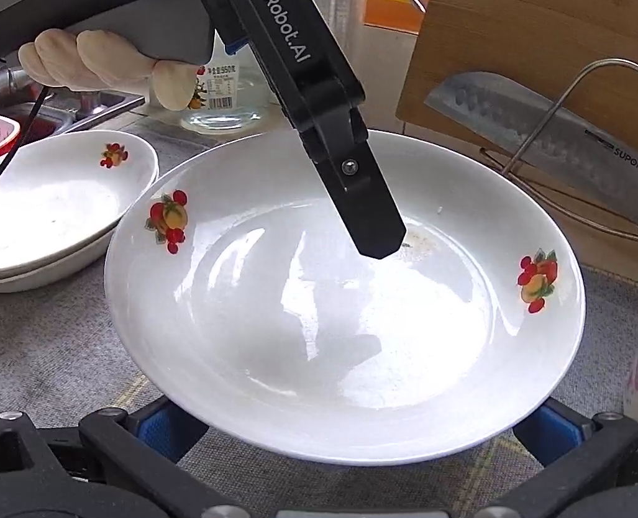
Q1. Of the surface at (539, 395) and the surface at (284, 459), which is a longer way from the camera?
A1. The surface at (284, 459)

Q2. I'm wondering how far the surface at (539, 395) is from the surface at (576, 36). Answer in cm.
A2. 27.6 centimetres

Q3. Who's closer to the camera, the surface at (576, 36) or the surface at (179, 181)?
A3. The surface at (179, 181)

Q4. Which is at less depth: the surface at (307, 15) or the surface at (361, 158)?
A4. The surface at (307, 15)

